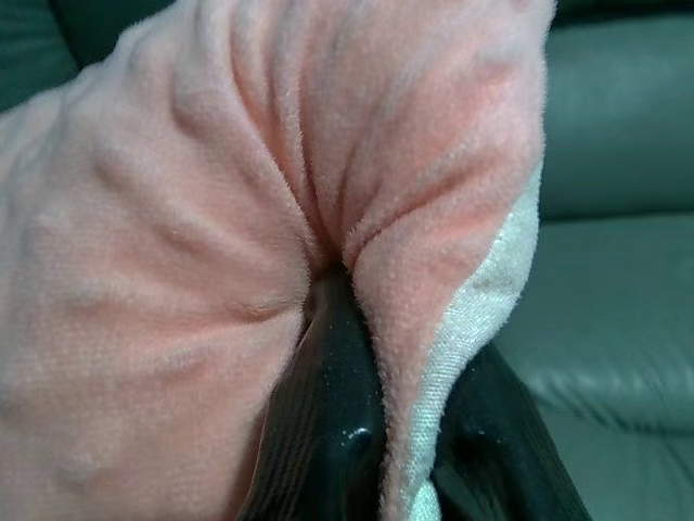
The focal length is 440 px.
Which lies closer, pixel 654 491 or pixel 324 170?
pixel 324 170

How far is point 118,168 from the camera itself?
0.091m

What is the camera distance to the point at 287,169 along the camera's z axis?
0.091m

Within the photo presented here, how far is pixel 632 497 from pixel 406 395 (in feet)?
1.483

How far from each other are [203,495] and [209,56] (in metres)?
0.085

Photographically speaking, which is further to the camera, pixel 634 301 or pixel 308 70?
pixel 634 301

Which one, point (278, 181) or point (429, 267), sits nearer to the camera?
point (429, 267)

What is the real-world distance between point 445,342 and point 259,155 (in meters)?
0.053

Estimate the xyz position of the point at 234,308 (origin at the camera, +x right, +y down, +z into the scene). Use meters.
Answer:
(-0.024, 0.011, 0.093)

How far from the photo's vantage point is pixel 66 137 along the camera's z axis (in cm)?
10.0

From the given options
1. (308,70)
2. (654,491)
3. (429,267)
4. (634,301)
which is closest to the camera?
(429,267)

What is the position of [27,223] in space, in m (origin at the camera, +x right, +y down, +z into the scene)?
(-0.068, -0.007, 0.094)

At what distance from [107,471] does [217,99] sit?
0.074 metres

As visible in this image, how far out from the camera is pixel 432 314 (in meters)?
0.063

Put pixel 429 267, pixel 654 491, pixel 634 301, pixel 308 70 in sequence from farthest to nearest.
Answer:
pixel 634 301 → pixel 654 491 → pixel 308 70 → pixel 429 267

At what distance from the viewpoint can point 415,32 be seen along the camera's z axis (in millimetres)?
76

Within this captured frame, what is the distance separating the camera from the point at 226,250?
0.092m

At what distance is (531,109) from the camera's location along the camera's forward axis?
75 millimetres

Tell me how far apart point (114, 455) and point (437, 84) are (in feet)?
0.286

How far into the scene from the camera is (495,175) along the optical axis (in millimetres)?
69

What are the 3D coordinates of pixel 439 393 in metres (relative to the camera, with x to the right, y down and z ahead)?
(0.013, 0.019, 0.061)

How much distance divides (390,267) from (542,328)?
491mm

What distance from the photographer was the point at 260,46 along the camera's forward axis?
90mm
